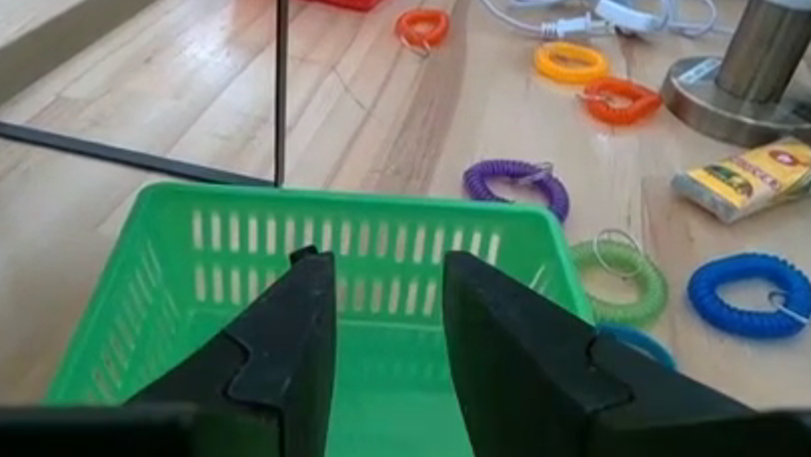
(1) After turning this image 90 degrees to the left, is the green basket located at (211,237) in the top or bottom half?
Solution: Bottom
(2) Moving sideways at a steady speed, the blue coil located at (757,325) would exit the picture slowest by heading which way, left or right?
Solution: Left
